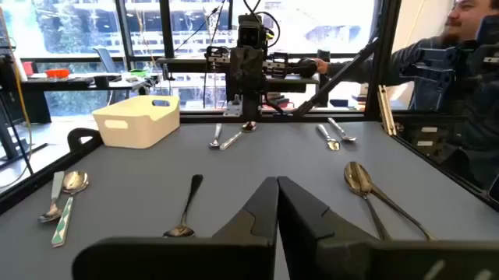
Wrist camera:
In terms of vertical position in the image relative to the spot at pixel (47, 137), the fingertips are further down.
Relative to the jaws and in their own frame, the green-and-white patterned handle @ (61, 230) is 26 centimeters left, 16 centimeters down and 17 centimeters forward.
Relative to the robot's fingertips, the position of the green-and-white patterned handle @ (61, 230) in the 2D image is lower.
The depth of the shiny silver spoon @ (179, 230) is 32 centimeters.
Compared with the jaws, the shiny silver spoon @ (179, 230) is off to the left.
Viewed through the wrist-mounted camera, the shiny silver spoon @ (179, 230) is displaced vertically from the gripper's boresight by 16 centimeters down.
